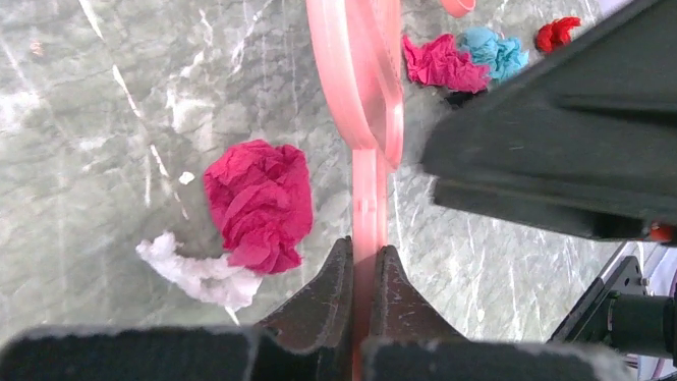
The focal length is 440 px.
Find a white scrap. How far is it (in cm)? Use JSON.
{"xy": [218, 283], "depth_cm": 21.7}
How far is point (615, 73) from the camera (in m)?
0.104
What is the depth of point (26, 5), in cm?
18.9
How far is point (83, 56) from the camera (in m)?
0.200
